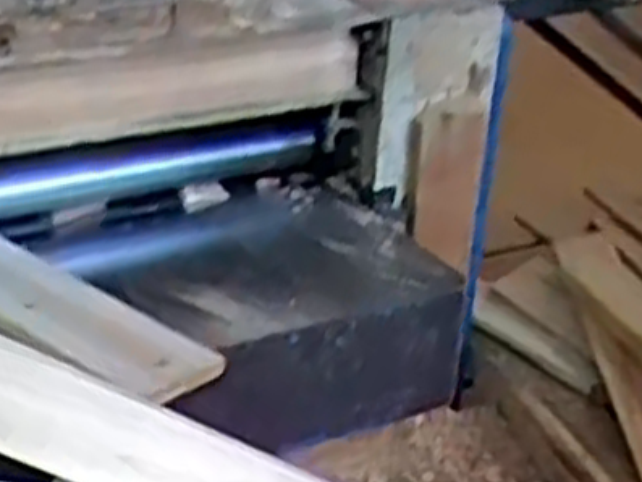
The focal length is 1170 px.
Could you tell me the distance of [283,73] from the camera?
105.0cm

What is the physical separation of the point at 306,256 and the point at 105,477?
316 millimetres

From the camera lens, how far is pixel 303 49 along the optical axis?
1058 millimetres

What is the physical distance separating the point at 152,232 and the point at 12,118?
0.600 feet

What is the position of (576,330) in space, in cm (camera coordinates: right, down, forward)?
(26.1, 9.2, 122.1)

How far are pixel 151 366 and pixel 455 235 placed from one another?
0.495 meters

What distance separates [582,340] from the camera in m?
1.213

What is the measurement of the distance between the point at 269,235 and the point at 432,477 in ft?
0.973

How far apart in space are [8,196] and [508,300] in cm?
56.8

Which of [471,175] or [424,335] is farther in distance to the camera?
[471,175]

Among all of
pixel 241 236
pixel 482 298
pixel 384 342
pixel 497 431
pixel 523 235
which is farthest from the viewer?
pixel 523 235

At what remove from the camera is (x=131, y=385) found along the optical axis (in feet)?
2.578

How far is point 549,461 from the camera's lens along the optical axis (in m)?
1.139

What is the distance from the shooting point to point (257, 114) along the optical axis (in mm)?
1034

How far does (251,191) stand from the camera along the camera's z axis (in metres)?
1.124

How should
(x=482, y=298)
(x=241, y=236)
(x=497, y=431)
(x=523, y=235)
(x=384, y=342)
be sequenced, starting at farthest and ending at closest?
(x=523, y=235) → (x=482, y=298) → (x=497, y=431) → (x=241, y=236) → (x=384, y=342)

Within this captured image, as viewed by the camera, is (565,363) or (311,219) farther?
(565,363)

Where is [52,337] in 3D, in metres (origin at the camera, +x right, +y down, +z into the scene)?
(-0.193, 0.069, 0.832)

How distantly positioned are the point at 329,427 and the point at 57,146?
12.61 inches

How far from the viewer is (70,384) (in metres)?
0.752

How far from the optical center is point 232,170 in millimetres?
1113

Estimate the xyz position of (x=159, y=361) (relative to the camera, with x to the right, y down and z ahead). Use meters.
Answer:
(-0.114, 0.085, 0.817)

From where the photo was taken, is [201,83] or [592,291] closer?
[201,83]
